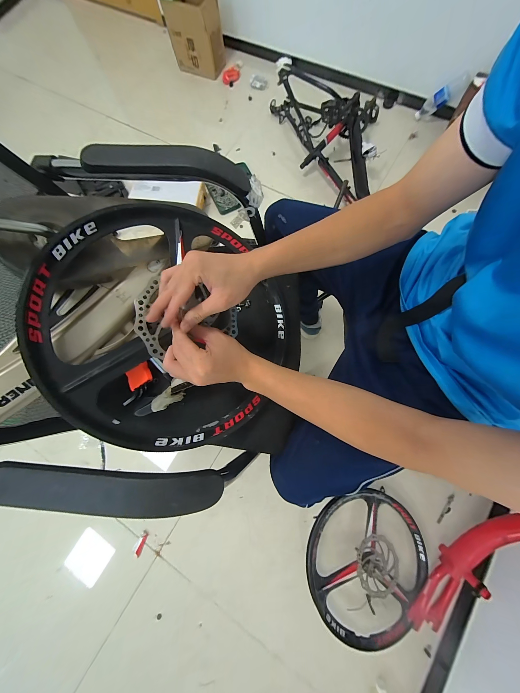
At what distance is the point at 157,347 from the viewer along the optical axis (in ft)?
1.032

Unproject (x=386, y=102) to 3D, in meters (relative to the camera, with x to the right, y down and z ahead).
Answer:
(0.722, -1.392, 1.246)

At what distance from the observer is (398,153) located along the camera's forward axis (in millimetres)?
1172

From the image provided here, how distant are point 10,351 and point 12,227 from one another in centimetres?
16.9

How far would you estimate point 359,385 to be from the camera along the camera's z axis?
15.76 inches

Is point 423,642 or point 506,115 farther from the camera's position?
point 423,642

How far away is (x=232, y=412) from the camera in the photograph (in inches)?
16.03

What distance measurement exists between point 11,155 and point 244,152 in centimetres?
117.6

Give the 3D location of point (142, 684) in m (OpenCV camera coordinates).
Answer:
(-0.391, 1.128, 0.729)

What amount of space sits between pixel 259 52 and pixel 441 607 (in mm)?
2731

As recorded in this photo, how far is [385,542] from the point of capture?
2.311 feet

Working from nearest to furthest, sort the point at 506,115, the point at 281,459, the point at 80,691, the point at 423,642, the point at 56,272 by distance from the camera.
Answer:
1. the point at 506,115
2. the point at 56,272
3. the point at 281,459
4. the point at 423,642
5. the point at 80,691

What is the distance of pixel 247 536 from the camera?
81.9 cm

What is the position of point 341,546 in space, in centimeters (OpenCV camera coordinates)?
(29.2, 72.2, 78.8)

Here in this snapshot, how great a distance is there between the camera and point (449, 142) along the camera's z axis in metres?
0.223

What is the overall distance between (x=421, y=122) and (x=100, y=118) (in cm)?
178.2

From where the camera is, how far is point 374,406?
26.7 cm

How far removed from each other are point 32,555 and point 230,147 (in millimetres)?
2049

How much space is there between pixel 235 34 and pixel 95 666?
300.3cm

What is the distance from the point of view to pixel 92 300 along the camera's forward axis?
0.366 m

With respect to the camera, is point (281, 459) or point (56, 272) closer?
point (56, 272)

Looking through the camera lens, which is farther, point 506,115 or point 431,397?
point 431,397

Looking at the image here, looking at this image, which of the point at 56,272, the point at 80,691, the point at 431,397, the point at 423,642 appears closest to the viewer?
the point at 56,272
